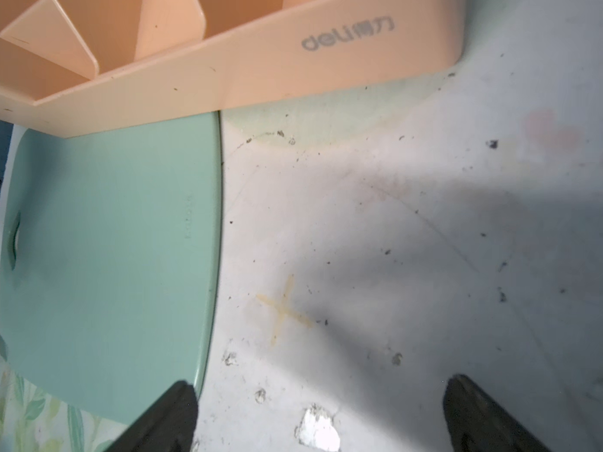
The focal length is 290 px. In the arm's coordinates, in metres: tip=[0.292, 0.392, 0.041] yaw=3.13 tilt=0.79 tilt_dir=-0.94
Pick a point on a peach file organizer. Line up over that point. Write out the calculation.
Peach file organizer: at (253, 67)
Spot straight below the gripper: (342, 361)
Error right in the image ≈ -0.022 m
Error up in the image ≈ 0.108 m
Image right, in the arm's axes = (cos(yaw), sin(yaw)) = (cos(3.13), sin(3.13)) = (-1.000, 0.012)
Image up, in the arm's axes = (-sin(yaw), cos(yaw)) = (-0.012, -1.000)
Move = error right × image right + error up × image up = -0.022 × (-1.000, 0.012) + 0.108 × (-0.012, -1.000) = (0.021, -0.108) m
New position = tip + move = (0.292, 0.392) + (0.021, -0.108) = (0.313, 0.284) m
Length of the move = √(0.021² + (-0.108)²) = 0.110 m
Lined up before the move (within 0.02 m)? 0.110 ≥ 0.02, so no
